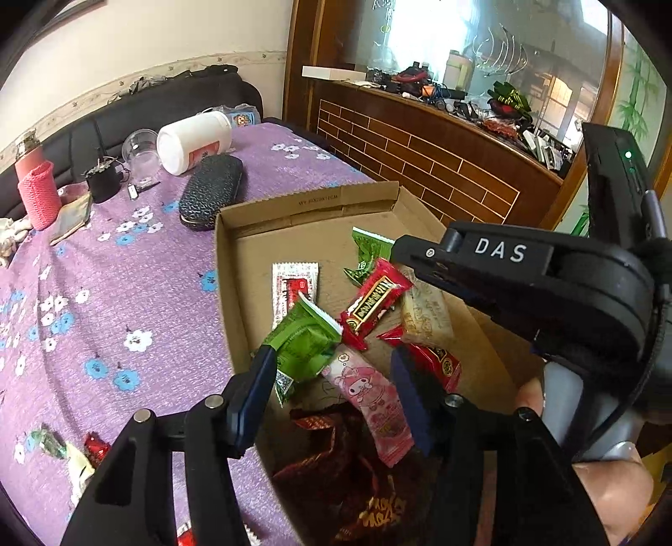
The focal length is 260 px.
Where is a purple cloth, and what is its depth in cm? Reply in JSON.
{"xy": [145, 279], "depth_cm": 20.1}
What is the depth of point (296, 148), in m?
0.40
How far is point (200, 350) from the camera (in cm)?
17.1
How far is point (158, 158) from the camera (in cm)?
31.6
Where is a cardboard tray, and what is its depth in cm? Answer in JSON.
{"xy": [306, 226], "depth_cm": 26.9}
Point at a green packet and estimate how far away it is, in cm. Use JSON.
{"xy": [304, 340], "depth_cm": 15.3}
